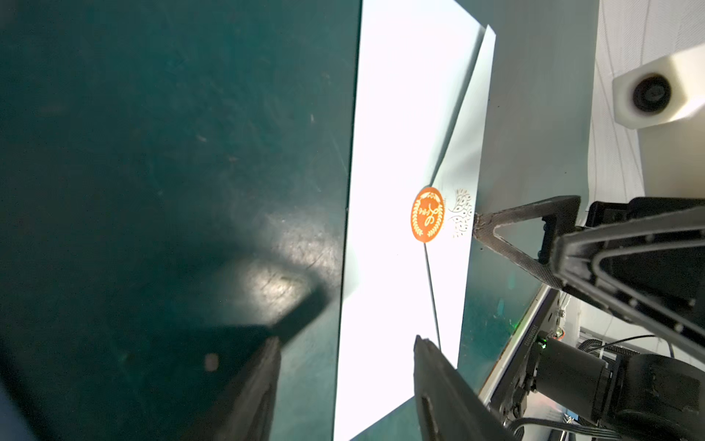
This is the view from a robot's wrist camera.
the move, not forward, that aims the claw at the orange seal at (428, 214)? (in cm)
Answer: 4.7 right, 2.1 up
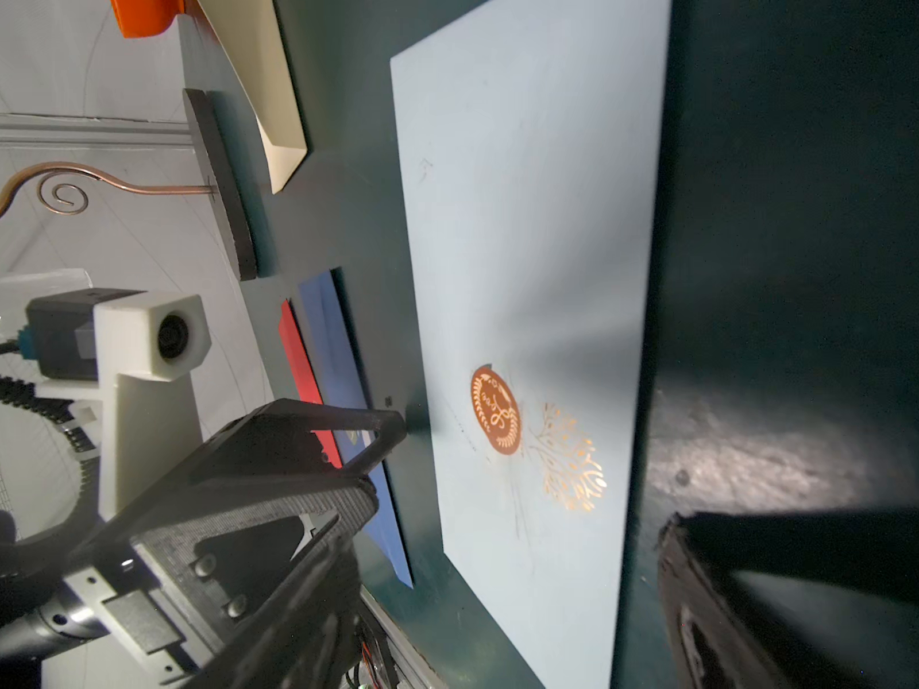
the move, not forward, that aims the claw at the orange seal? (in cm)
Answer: 0.3 left, 0.2 up
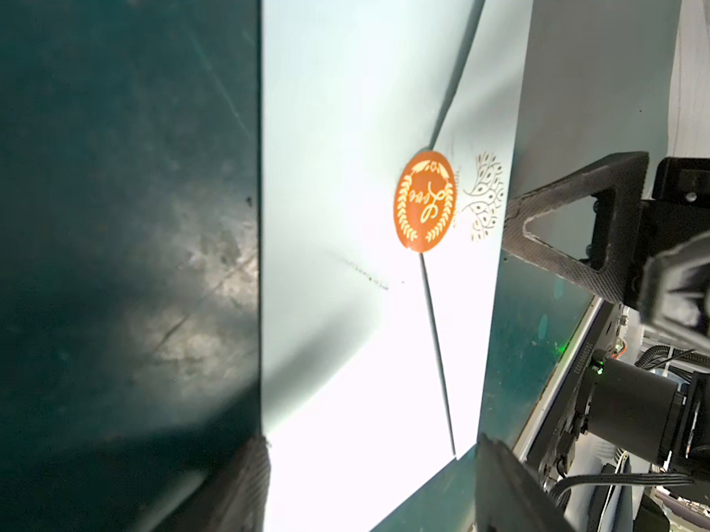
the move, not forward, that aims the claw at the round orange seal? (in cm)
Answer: 1.7 right, 4.2 up
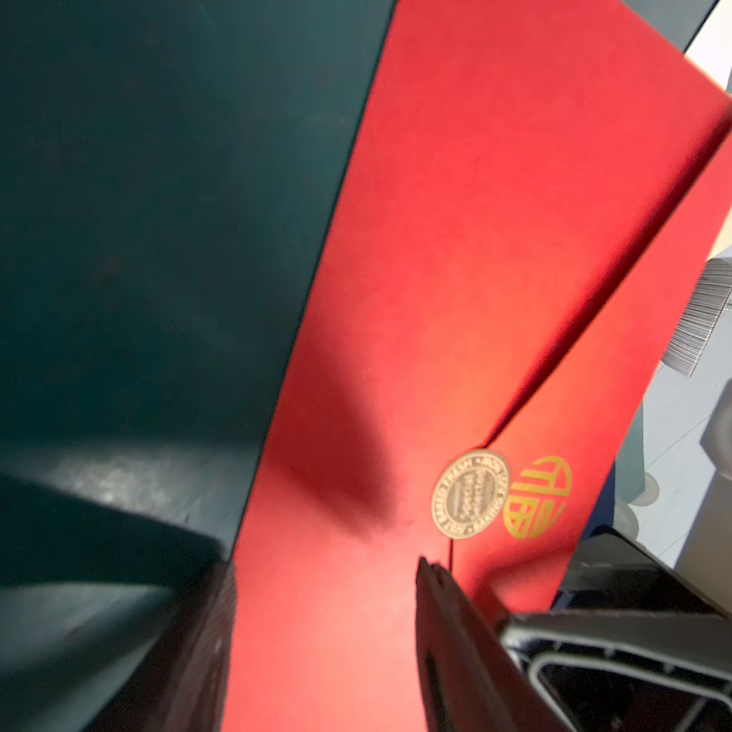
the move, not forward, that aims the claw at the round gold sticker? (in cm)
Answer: 3.7 right, 0.9 up
